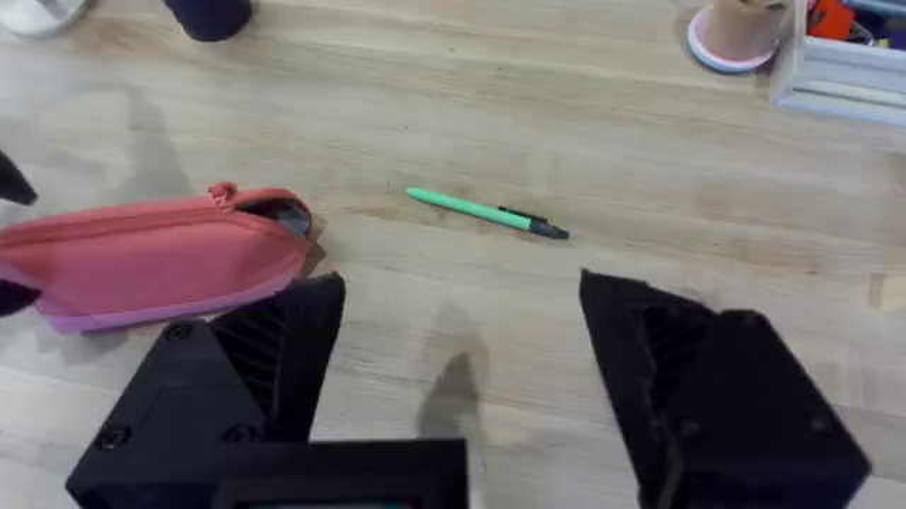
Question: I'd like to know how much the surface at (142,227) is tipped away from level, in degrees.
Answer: about 14 degrees

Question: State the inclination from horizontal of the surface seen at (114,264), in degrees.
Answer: about 56 degrees

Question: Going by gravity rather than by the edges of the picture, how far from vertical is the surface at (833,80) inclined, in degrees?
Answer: about 42 degrees

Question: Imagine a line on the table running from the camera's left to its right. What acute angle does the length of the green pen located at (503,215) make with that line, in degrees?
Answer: about 19 degrees

